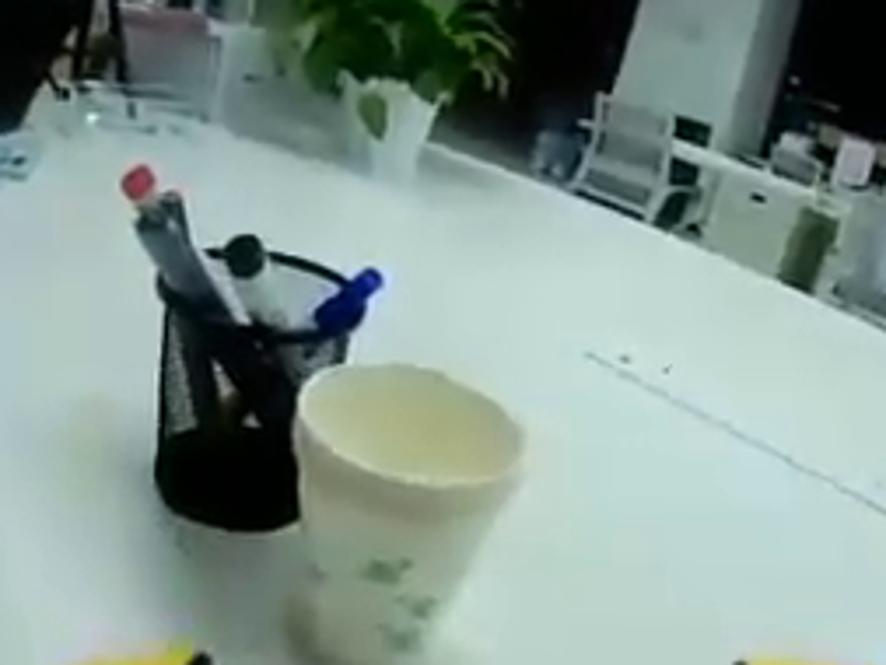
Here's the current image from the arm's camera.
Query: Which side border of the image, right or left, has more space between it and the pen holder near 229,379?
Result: Right
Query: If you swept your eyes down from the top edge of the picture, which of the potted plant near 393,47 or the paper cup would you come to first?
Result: The potted plant
